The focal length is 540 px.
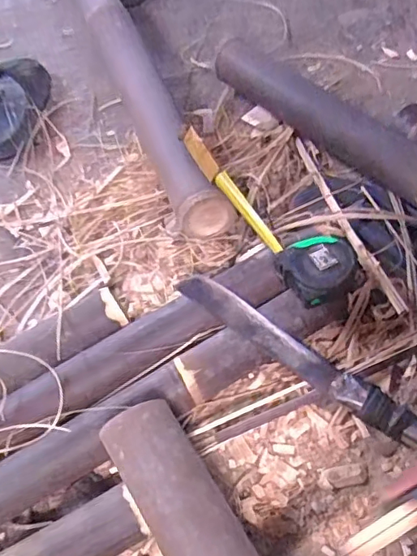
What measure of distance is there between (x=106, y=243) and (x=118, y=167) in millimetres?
168

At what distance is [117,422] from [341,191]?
1.411ft

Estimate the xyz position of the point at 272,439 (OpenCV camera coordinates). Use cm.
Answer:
(7.3, 18.5, 59.6)

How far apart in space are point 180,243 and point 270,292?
0.156 m

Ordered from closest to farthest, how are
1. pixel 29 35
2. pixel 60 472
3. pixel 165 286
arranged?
pixel 60 472 < pixel 165 286 < pixel 29 35

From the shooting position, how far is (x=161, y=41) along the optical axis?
1031 millimetres

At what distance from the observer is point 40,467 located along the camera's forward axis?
57.7 cm

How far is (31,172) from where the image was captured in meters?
0.913

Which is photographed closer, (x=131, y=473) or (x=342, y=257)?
(x=131, y=473)

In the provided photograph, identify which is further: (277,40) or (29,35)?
(29,35)

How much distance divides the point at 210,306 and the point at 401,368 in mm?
235

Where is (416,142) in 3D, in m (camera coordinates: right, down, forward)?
(0.276, -0.177, 0.711)

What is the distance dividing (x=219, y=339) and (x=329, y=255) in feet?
0.521

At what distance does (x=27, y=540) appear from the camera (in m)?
0.537

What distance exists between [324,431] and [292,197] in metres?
0.331

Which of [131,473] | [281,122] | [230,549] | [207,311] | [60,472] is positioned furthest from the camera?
[281,122]

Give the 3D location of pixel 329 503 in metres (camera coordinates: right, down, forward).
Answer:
(0.129, 0.241, 0.542)

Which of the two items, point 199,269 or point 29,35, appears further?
point 29,35

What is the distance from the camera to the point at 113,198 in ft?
2.746

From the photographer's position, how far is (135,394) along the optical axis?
60.0 cm

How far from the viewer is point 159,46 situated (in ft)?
3.349

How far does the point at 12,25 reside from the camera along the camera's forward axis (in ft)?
3.787

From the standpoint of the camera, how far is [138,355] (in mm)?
633
